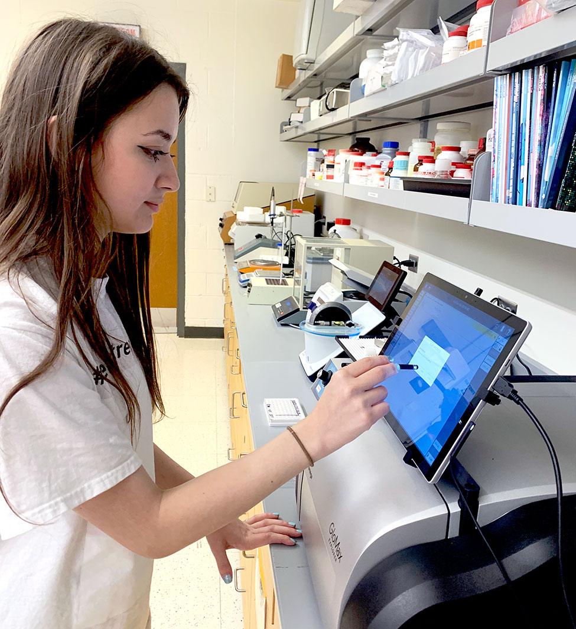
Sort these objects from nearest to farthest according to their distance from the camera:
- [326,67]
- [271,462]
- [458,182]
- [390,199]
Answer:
1. [271,462]
2. [458,182]
3. [390,199]
4. [326,67]

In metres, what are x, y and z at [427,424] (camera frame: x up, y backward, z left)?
(-0.16, -0.80, -0.21)

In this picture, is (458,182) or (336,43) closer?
(458,182)

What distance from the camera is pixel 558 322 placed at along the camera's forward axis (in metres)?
1.43

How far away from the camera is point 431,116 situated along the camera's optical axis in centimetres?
217

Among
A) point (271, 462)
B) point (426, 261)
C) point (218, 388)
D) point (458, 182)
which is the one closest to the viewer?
point (271, 462)

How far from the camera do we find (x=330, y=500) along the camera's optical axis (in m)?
0.78

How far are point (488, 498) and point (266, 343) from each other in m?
1.46

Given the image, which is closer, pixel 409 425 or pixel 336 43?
pixel 409 425

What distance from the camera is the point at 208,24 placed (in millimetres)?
4070

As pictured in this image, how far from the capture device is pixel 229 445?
2998mm

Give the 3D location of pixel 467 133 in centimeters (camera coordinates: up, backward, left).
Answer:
(53, -157, -52)

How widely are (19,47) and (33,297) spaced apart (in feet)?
1.30

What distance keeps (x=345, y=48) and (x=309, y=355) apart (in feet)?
4.23

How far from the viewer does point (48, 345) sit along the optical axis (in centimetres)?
67

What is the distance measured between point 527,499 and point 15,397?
2.04 feet

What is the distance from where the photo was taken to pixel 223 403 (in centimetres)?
354

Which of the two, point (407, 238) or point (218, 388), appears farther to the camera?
point (218, 388)

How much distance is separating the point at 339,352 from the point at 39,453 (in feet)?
3.43

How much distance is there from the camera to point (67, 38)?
753mm

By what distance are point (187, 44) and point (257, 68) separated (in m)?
0.55

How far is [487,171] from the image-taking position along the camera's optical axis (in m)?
1.11

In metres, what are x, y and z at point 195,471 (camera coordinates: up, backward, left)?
(-0.78, -2.69, 0.46)
